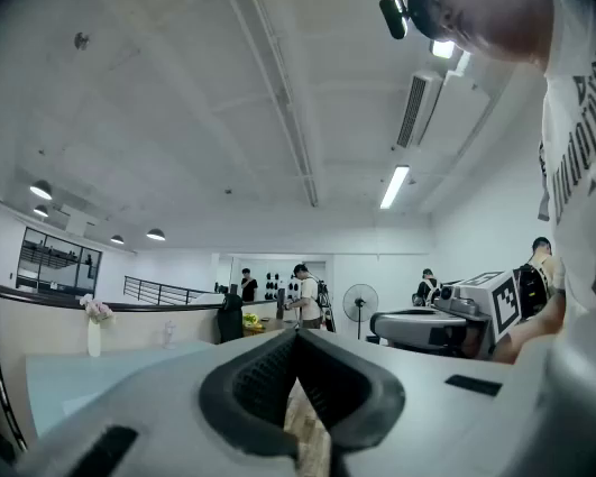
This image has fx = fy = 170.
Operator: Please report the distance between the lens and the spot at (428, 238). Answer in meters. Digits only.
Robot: 3.48
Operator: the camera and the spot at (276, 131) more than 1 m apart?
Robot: Yes
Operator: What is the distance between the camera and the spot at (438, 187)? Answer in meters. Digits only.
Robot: 2.77
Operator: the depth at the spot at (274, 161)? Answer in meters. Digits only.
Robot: 3.06
